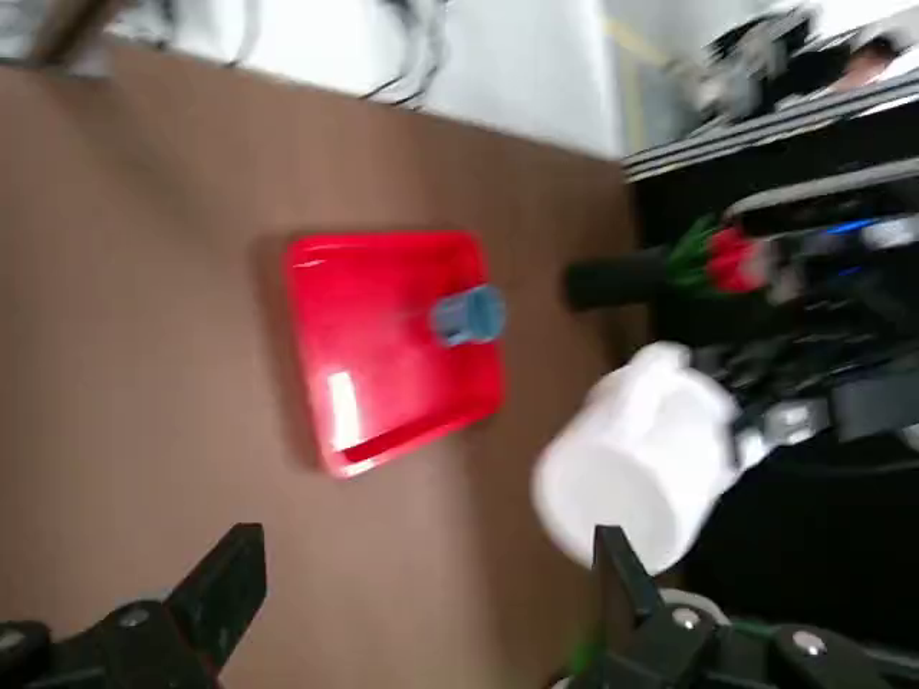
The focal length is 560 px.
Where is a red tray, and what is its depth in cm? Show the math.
Location: (388, 388)
Edges: (379, 235), (414, 447)
Apparent span = √((414 − 379)² + (447 − 235)²) = 215 px
Actual span ≈ 26.1 cm
Depth = focal length × actual span ÷ apparent span = 560 × 26.1 ÷ 215 = 68.0 cm
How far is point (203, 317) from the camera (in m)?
0.520
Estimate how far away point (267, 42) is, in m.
0.598
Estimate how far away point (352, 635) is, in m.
0.623
